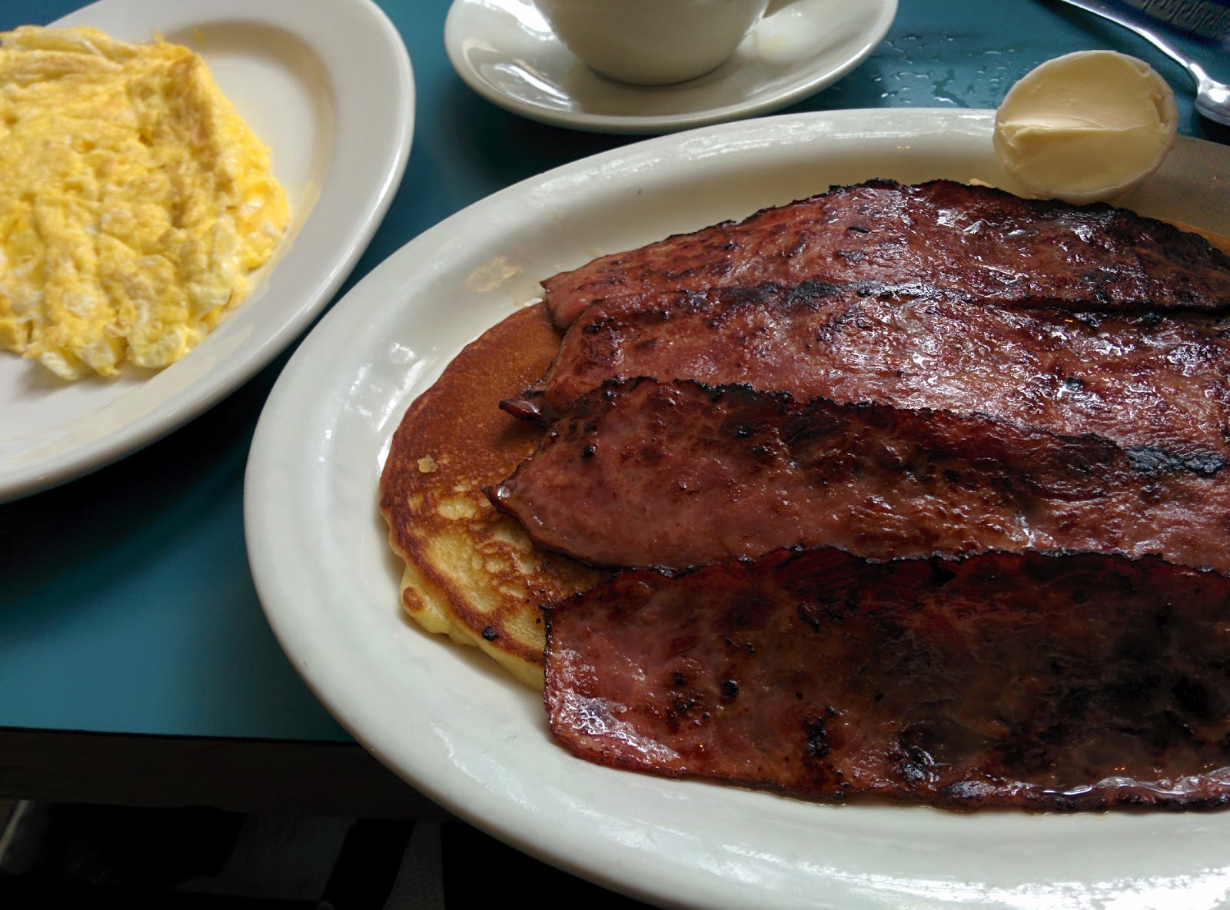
| distant one of the butter pat at 1085,126, the spot at pixel 796,629 | The butter pat at 1085,126 |
| distant one of the spot at pixel 1061,457, the golden browned pancake at 458,514 | The golden browned pancake at 458,514 |
| distant one of the spot at pixel 45,378, the spot at pixel 1126,775 | The spot at pixel 45,378 |
